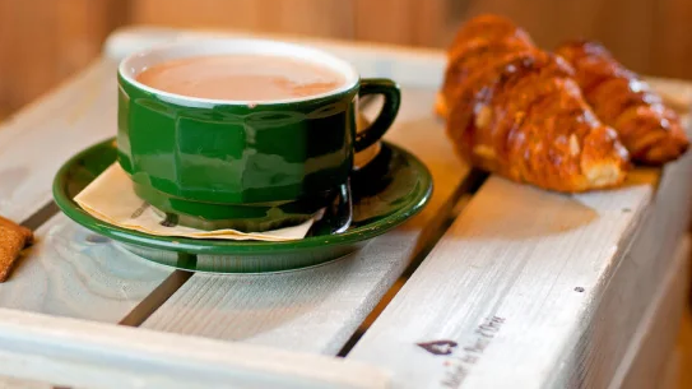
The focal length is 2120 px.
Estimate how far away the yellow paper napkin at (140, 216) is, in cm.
85.2
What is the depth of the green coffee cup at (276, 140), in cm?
83.4
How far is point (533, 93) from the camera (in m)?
0.942
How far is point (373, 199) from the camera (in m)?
0.843
